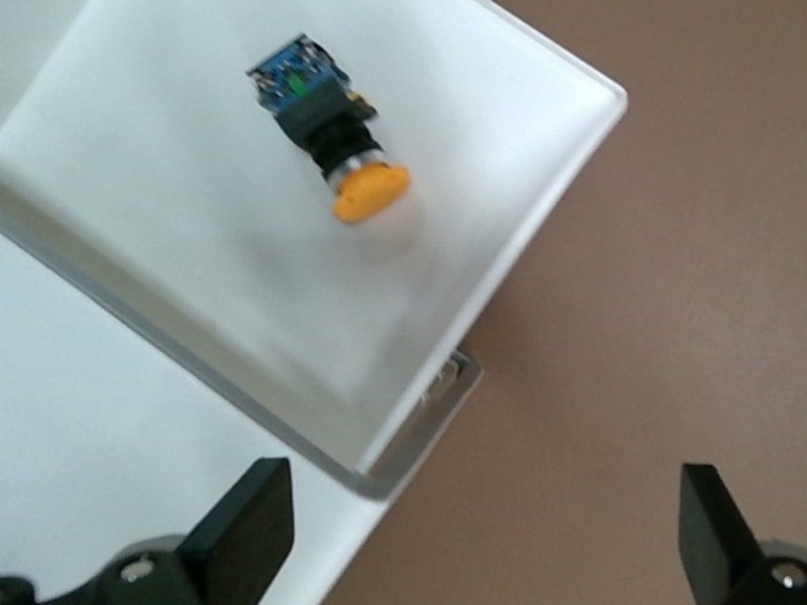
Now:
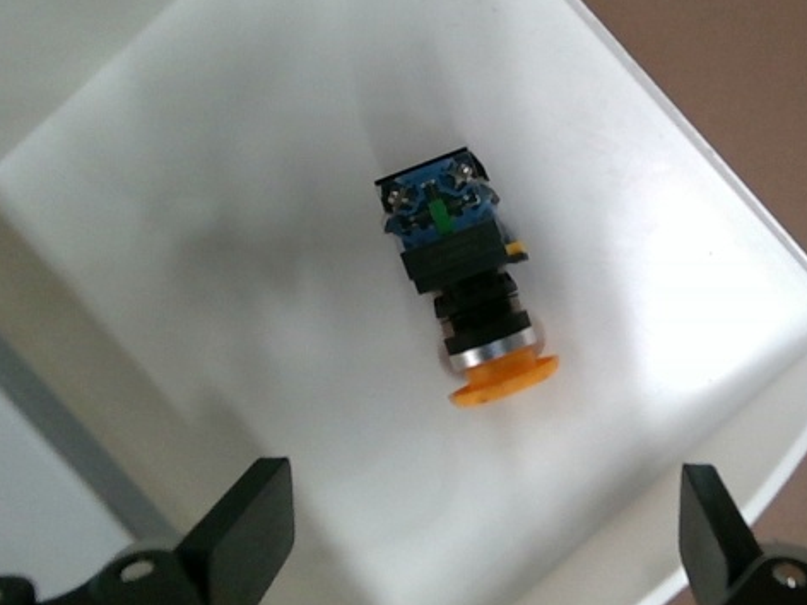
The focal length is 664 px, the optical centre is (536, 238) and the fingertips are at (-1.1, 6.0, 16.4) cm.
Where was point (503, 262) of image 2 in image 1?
[347, 105]
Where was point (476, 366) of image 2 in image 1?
[343, 181]
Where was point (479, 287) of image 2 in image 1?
[335, 127]
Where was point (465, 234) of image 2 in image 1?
[316, 92]
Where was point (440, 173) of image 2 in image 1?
[290, 56]
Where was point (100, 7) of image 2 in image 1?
[39, 0]
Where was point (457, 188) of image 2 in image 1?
[305, 64]
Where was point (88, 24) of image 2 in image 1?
[34, 15]
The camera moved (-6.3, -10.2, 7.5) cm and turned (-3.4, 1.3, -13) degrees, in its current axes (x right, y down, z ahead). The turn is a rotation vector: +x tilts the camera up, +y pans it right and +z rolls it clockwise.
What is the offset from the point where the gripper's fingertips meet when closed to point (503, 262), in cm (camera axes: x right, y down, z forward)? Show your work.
Same point in image 1: (347, 105)
Lens distortion: small
With the camera's turn undone = (347, 105) rotated by (3.4, -1.3, 13) degrees = (368, 21)
Parallax in y = 21 - 262 = -241 px
Pixels from centre = 21 - 238 = -217 px
Depth = (focal length * move down - pixels from centre * move ahead) / parallax = (664 * (-10.2) - (-217) * 7.5) / (-241) = (-6772.8 - (-1627.5)) / (-241) = -5145.3 / (-241) = 21.3 cm
Right of the camera = (x - centre x) * depth / focal length = (503 - 536) * 21.3 / 664 = -1.1 cm
Down from the camera = (y - centre y) * depth / focal length = (262 - 238) * 21.3 / 664 = 0.8 cm
From the fingertips = (right, down, depth) - fingertips = (-1.1, 0.8, 21.3) - (-1.1, 6.0, 16.4) = (0.0, -5.2, 4.9) cm
Between the fingers? no
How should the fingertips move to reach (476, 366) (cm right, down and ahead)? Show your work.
Same point in image 1: (343, 181)
Lens distortion: small
With the camera's turn undone = (343, 181) rotated by (3.4, -1.3, 13) degrees = (347, 96)
Parallax in y = 96 - 366 = -270 px
Pixels from centre = 96 - 238 = -142 px
Depth = (focal length * move down - pixels from centre * move ahead) / parallax = (664 * (-10.2) - (-142) * 7.5) / (-270) = (-6772.8 - (-1065)) / (-270) = -5707.8 / (-270) = 21.1 cm
Right of the camera = (x - centre x) * depth / focal length = (476 - 536) * 21.1 / 664 = -1.9 cm
Down from the camera = (y - centre y) * depth / focal length = (366 - 238) * 21.1 / 664 = 4.1 cm
From the fingertips = (right, down, depth) - fingertips = (-1.9, 4.1, 21.1) - (-1.1, 6.0, 16.4) = (-0.8, -1.9, 4.7) cm
Between the fingers? no
